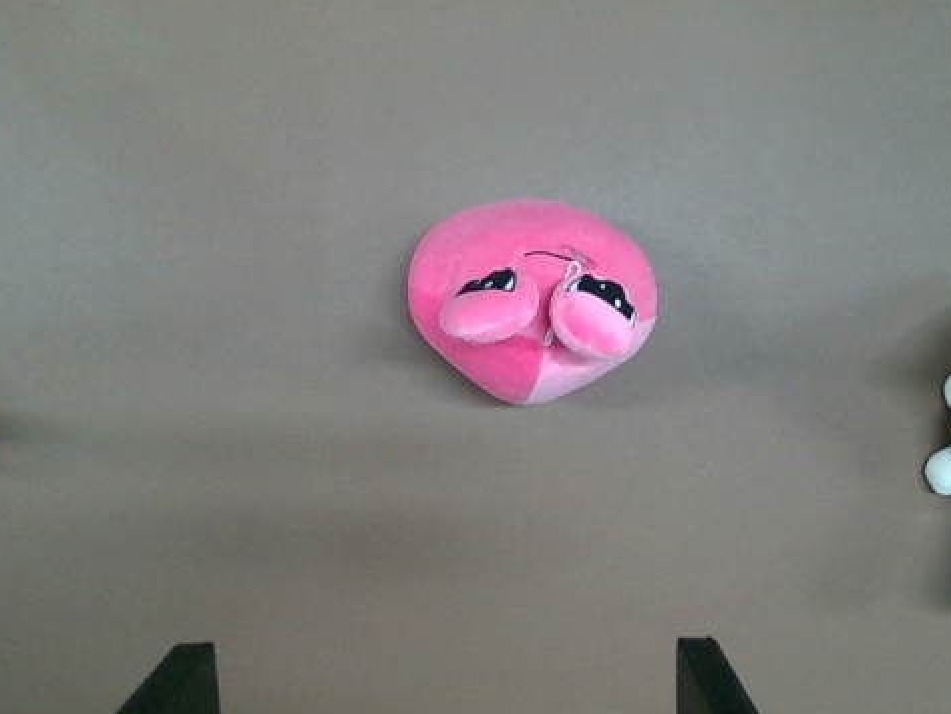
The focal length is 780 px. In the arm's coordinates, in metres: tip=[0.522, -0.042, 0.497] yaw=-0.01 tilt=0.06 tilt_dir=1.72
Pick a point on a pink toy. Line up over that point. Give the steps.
Pink toy: at (531, 294)
Going straight down, the gripper lands at: (486, 403)
Error right in the image ≈ 0.031 m
Error up in the image ≈ 0.085 m
Image right, in the arm's axes = (cos(yaw), sin(yaw)) = (cos(-0.01), sin(-0.01)) = (1.000, -0.010)
Image up, in the arm's axes = (-sin(yaw), cos(yaw)) = (0.010, 1.000)
Move = error right × image right + error up × image up = 0.031 × (1.000, -0.010) + 0.085 × (0.010, 1.000) = (0.032, 0.085) m
Goal = tip + move = (0.522, -0.042) + (0.032, 0.085) = (0.554, 0.043) m
Distance to move = √(0.032² + 0.085²) = 0.091 m
Already lined up (within 0.02 m)? 0.091 ≥ 0.02, so no
